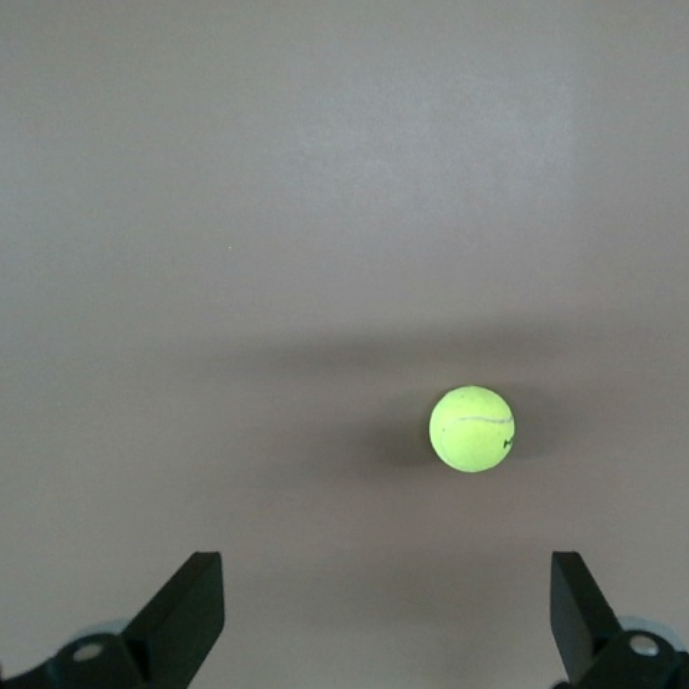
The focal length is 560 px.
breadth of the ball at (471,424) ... 6 cm.
